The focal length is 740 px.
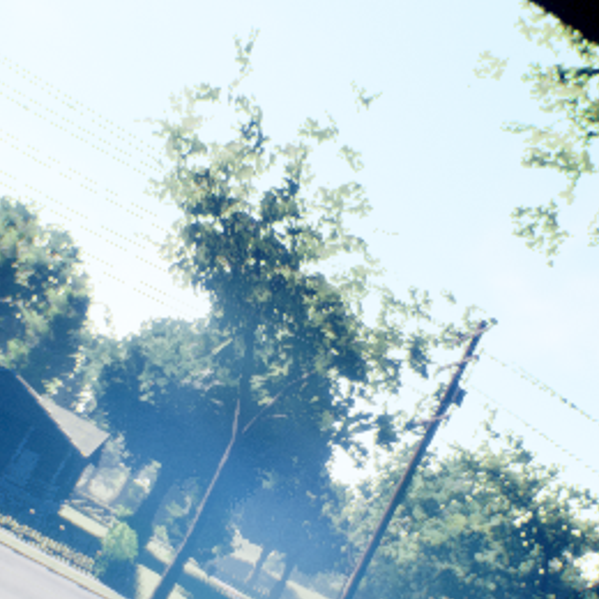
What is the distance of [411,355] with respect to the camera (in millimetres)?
37447

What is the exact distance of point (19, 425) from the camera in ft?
146

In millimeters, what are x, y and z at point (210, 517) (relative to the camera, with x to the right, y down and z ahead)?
(-8146, 19882, 63612)

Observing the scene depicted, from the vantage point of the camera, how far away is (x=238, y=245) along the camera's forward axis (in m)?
34.6

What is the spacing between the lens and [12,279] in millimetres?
78988

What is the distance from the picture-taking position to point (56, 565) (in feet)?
85.0

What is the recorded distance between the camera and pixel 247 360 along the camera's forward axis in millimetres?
34688

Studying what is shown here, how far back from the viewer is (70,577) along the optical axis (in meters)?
25.0

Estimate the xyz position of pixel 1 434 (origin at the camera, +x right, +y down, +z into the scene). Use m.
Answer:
(-18.78, 8.60, 43.99)

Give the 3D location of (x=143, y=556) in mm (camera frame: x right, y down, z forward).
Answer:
(-12455, 20560, 55122)

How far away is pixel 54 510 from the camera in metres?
48.0

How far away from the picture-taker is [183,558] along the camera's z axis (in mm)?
30859
